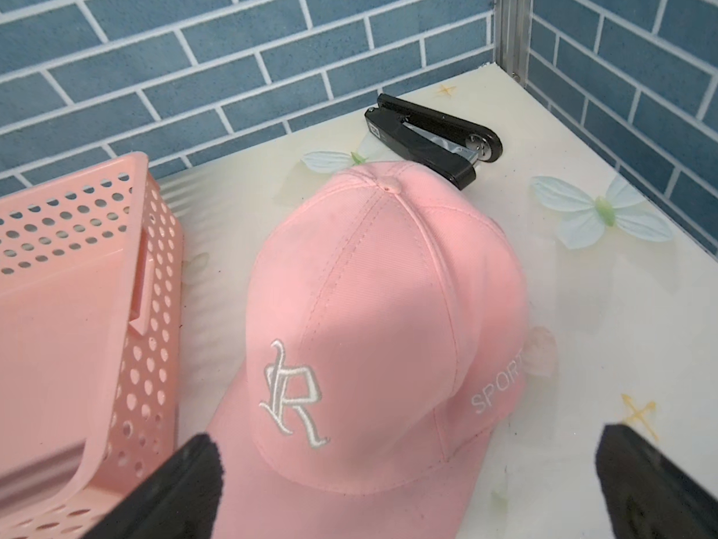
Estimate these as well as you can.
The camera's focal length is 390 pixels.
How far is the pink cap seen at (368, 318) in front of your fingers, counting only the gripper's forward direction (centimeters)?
8 cm
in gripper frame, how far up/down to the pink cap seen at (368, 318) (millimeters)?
down: 32 mm
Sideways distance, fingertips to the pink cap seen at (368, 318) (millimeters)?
left: 16 mm
